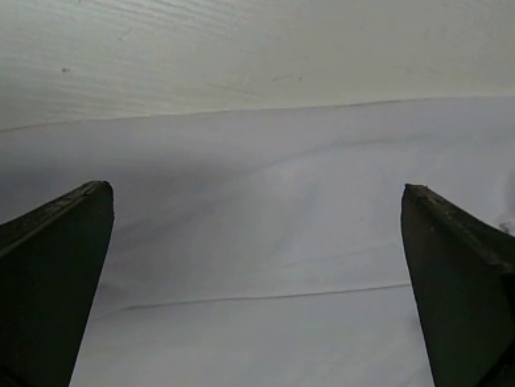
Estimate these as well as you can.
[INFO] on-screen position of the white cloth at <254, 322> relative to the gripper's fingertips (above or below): below
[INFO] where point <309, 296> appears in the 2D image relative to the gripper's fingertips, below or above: below
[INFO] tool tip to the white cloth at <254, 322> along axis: 1.9cm
